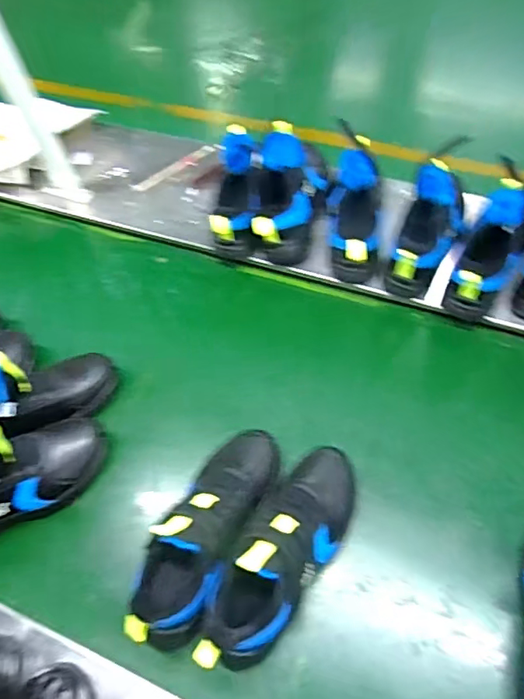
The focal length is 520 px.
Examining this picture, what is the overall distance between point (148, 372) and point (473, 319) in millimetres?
484

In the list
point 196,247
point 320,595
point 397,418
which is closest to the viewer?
point 320,595

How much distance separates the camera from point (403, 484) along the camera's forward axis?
0.67 metres

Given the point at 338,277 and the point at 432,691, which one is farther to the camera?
the point at 338,277

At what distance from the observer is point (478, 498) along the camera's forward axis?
643mm

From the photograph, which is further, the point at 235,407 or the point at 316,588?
the point at 235,407

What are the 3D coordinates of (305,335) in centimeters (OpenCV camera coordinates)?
(6.7, -2.2, 79.8)

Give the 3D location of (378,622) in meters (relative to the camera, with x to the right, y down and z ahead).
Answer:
(0.131, 0.308, 0.583)

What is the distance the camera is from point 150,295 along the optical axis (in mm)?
857

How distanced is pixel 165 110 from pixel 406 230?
75.79 inches

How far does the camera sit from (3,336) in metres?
0.76

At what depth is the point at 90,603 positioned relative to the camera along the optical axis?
2.061 feet

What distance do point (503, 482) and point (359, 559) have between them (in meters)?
0.21

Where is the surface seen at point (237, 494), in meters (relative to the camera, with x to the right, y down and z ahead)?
(-0.029, 0.169, 0.603)

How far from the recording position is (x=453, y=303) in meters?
0.74

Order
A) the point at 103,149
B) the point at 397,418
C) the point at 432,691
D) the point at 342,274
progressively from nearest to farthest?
1. the point at 432,691
2. the point at 397,418
3. the point at 342,274
4. the point at 103,149

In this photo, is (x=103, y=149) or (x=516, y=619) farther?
(x=103, y=149)

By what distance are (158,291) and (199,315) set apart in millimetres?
85

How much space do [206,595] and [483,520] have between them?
1.127 ft

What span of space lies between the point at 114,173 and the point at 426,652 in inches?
35.94

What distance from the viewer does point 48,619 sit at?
0.61 m

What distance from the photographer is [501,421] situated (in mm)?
709

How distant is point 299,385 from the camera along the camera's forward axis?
2.465 ft
